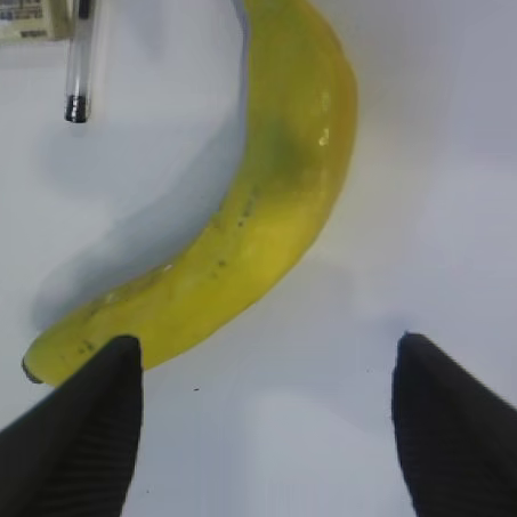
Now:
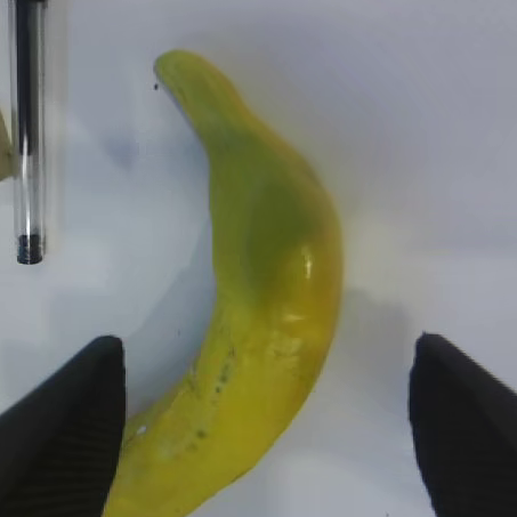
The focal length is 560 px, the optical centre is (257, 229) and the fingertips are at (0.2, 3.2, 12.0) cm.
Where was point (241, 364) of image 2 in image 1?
[262, 201]
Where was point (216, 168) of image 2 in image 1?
[256, 35]
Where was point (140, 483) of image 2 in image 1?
[165, 311]
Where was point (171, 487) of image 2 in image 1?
[192, 312]
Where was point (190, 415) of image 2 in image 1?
[212, 248]
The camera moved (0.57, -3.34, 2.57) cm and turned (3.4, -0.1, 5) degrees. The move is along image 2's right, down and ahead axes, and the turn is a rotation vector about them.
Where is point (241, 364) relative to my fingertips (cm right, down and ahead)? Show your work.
Same point in image 1: (262, 201)
Lens distortion: small
With the camera's turn undone = (262, 201) rotated by (-3.4, 0.1, -5) degrees = (262, 234)
Parallax in y = 234 - 364 = -130 px
Pixels from centre = 234 - 229 = 5 px
Depth = (focal length · move down - pixels from centre · move ahead) / parallax = (560 · (-3.34) - 5 · 2.57) / (-130) = (-1870.4 - 12.85) / (-130) = -1883.25 / (-130) = 14.5 cm
Right of the camera = (x - centre x) · depth / focal length = (241 - 257) · 14.5 / 560 = -0.4 cm
Down from the camera = (y - centre y) · depth / focal length = (364 - 229) · 14.5 / 560 = 3.5 cm
Offset = (right, down, depth) - fingertips = (-0.4, 3.5, 14.5) - (0.2, 3.2, 12.0) = (-0.6, 0.3, 2.5) cm
Between the fingers? no
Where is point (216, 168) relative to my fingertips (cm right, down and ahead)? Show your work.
Same point in image 1: (256, 35)
Lens distortion: small
With the camera's turn undone = (256, 35) rotated by (-3.4, 0.1, -5) degrees = (242, 72)
Parallax in y = 72 - 168 = -96 px
Pixels from centre = 72 - 229 = -157 px
Depth = (focal length · move down - pixels from centre · move ahead) / parallax = (560 · (-3.34) - (-157) · 2.57) / (-96) = (-1870.4 - (-403.49)) / (-96) = -1466.91 / (-96) = 15.3 cm
Right of the camera = (x - centre x) · depth / focal length = (216 - 257) · 15.3 / 560 = -1.1 cm
Down from the camera = (y - centre y) · depth / focal length = (168 - 229) · 15.3 / 560 = -1.7 cm
Offset = (right, down, depth) - fingertips = (-1.1, -1.7, 15.3) - (0.2, 3.2, 12.0) = (-1.3, -4.9, 3.3) cm
Between the fingers? no
